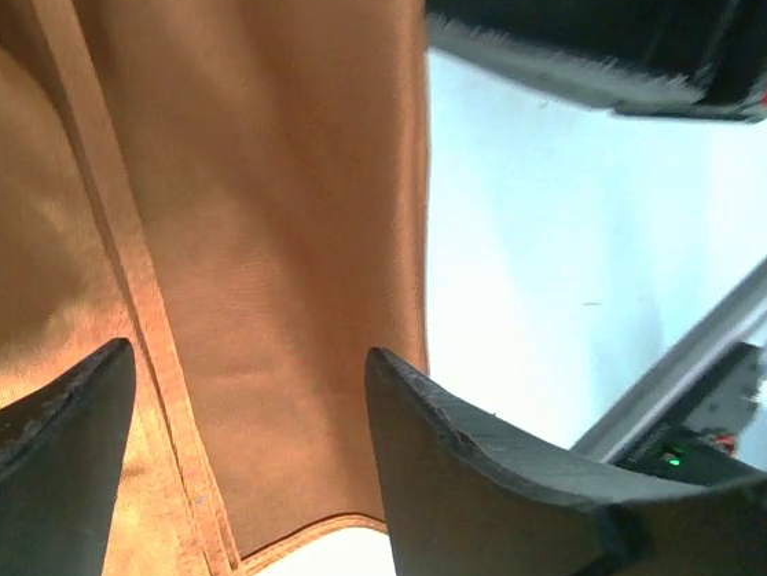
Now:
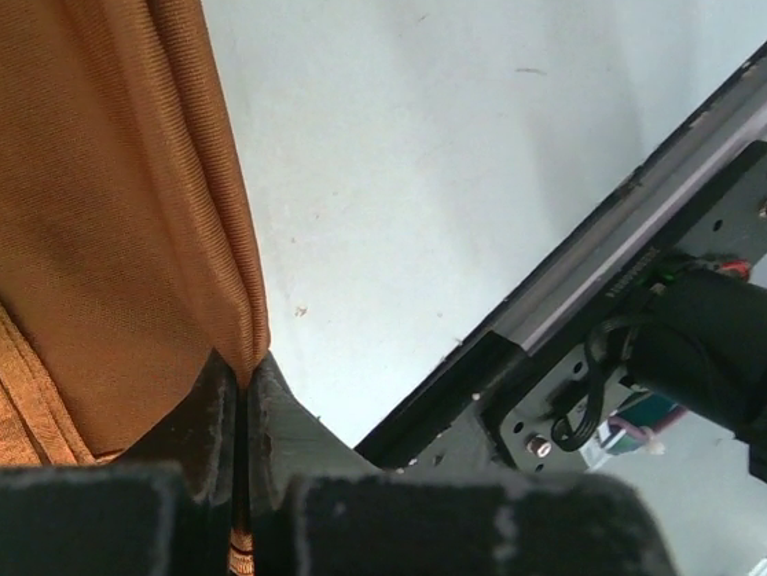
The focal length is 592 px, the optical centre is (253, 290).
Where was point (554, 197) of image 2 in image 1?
[598, 387]
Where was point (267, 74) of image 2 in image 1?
[435, 318]
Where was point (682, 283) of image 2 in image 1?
[688, 456]
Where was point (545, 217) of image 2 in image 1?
[590, 402]
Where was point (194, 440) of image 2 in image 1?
on the gripper
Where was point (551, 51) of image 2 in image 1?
[607, 291]
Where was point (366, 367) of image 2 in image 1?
hidden
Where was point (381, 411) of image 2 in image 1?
hidden
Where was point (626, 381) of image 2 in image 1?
hidden
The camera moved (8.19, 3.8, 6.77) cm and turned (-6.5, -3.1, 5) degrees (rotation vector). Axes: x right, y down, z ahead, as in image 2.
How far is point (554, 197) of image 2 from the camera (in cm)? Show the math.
Same point in image 1: (598, 387)
Lens distortion: small
Corrected for the turn = (598, 387) rotated by (6.5, 3.1, -5) degrees = (643, 289)
Disparity in y = 289 - 197 = 92 px
Pixels from centre = 289 - 290 = -1 px
Depth = (focal length * move down - pixels from centre * move ahead) / disparity = (592 * 3.8 - (-1) * 6.77) / 92 = (2249.6 - (-6.77)) / 92 = 2256.37 / 92 = 24.5 cm
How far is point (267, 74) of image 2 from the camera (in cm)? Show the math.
Same point in image 1: (435, 318)
Lens distortion: small
Corrected for the turn = (435, 318) rotated by (6.5, 3.1, -5) degrees = (470, 233)
Disparity in x = 470 - 267 = 203 px
Pixels from centre = 470 - 253 = 217 px
Depth = (focal length * move right - pixels from centre * move ahead) / disparity = (592 * 8.19 - 217 * 6.77) / 203 = (4848.48 - 1469.09) / 203 = 3379.39 / 203 = 16.6 cm
